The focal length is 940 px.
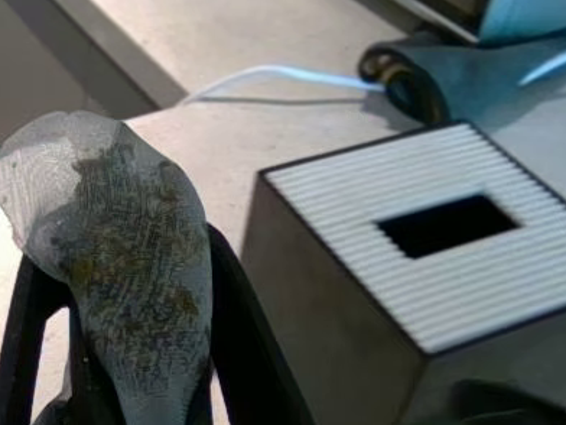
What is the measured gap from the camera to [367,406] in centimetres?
44.8

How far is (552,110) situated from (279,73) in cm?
21.8

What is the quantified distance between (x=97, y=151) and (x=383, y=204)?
386 mm

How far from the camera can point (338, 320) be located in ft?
1.470

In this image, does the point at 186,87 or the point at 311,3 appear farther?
the point at 311,3

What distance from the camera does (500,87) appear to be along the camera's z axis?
79.6 cm

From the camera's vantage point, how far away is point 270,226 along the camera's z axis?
0.477m

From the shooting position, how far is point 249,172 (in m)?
0.726

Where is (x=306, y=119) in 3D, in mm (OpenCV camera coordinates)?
(15, -74, 801)

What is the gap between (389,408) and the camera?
43.3 centimetres

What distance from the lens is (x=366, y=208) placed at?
0.471 metres

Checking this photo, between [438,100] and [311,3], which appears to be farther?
[311,3]

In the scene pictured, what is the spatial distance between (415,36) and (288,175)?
428mm

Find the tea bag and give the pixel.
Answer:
[132,288]

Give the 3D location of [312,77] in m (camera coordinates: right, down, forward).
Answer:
(0.020, -0.109, 0.813)

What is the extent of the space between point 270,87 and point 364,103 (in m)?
0.077

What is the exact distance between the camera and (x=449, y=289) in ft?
1.438
